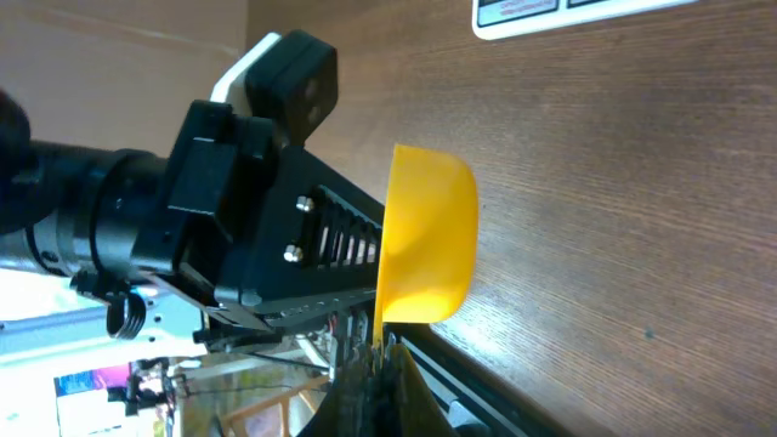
Tell me the actual length of the yellow scoop. Answer: Around 5.3 cm, longest side.
